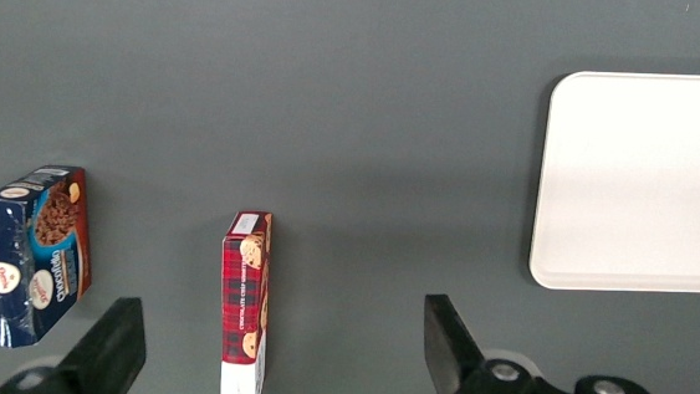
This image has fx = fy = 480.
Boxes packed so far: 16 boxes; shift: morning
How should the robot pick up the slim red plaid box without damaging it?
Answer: Grip its narrow sides gently.
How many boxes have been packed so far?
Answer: 16 boxes
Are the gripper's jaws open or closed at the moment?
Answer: The gripper is open, with its two fingers spread well apart.
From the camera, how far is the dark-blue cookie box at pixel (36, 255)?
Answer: 48.9 centimeters, roughly.
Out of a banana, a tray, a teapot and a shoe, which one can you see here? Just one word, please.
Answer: Tray
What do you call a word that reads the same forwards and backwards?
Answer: A word that reads the same in both directions is called a palindrome.
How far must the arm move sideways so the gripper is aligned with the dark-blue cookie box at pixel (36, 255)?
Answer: Roughly 27.1 centimeters to the left for the dark-blue cookie box at pixel (36, 255).
